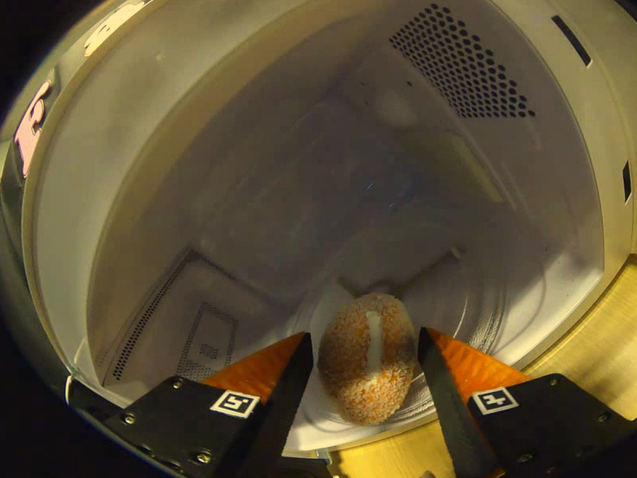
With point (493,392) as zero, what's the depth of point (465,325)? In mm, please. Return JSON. {"estimate_mm": 79}
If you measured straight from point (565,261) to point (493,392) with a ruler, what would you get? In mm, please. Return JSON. {"estimate_mm": 107}
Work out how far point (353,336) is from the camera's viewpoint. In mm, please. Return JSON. {"estimate_mm": 118}
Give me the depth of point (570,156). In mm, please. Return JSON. {"estimate_mm": 52}
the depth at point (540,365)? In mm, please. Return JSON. {"estimate_mm": 100}
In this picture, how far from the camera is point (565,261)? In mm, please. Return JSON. {"estimate_mm": 96}
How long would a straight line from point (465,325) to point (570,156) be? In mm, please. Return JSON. {"estimate_mm": 128}
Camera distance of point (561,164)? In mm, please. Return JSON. {"estimate_mm": 60}
